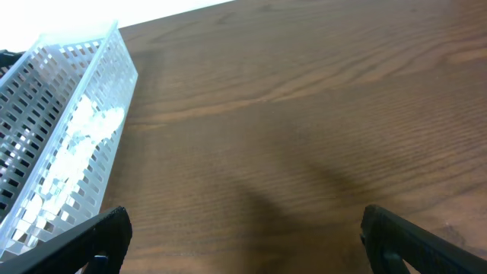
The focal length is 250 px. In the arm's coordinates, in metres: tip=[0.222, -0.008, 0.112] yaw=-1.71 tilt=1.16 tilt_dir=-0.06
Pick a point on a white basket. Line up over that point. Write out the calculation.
White basket: at (68, 83)
Where the gripper would land: below the picture
Error right in the picture ≈ -0.300 m
Error up in the picture ≈ 0.284 m
Picture right, in the arm's axes = (cos(yaw), sin(yaw)) = (cos(-1.71), sin(-1.71)) = (-0.139, -0.990)
Picture up, in the arm's axes = (-sin(yaw), cos(yaw)) = (0.990, -0.139)
Move = error right · picture right + error up · picture up = -0.300 · (-0.139, -0.990) + 0.284 · (0.990, -0.139) = (0.323, 0.258) m
Target = tip + move = (0.222, -0.008) + (0.323, 0.258) = (0.545, 0.250) m
Length of the move = √(0.323² + 0.258²) = 0.413 m
Lined up before the move (within 0.02 m)? 0.413 ≥ 0.02, so no
